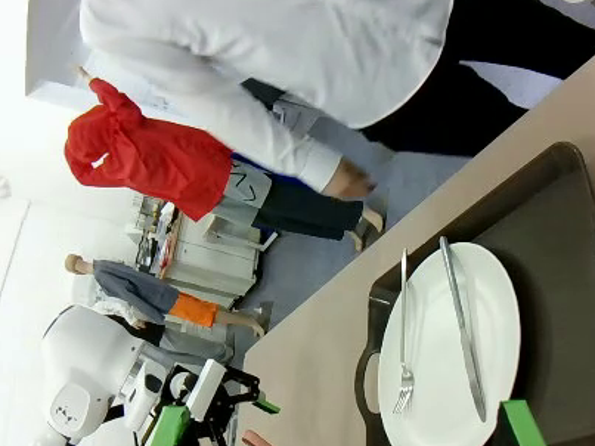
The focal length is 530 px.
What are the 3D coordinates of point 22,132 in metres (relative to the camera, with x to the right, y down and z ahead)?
(-2.648, -0.915, 4.658)

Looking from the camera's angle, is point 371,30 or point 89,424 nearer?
point 89,424

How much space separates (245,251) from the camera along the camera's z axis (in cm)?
517.3

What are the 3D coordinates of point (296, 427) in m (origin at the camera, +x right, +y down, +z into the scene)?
(-0.008, 0.375, 0.938)

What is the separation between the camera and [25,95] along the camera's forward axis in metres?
4.324

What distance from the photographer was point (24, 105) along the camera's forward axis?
4.416m

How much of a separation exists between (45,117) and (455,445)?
16.159 feet

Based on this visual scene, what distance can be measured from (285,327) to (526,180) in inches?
28.81

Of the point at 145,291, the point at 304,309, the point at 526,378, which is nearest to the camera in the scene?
the point at 526,378

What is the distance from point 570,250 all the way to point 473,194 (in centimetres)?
19.5

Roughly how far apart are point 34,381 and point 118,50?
184.36 inches

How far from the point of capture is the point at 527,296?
0.487 m

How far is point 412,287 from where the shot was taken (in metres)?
0.653

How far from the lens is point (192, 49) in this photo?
0.867 metres

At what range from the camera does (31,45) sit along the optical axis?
4030mm

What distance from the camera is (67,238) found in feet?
17.794

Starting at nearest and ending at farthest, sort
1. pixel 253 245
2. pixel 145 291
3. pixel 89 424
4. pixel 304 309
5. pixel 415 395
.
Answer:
pixel 415 395 → pixel 89 424 → pixel 304 309 → pixel 145 291 → pixel 253 245

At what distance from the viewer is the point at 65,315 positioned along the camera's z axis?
68.9cm

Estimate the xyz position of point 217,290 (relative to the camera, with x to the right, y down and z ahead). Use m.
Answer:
(-0.796, 0.653, 5.241)

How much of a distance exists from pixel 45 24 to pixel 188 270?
265.7 centimetres

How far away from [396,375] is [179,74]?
0.602m

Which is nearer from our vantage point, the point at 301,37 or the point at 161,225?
the point at 301,37

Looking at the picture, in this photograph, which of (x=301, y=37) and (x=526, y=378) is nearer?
(x=526, y=378)
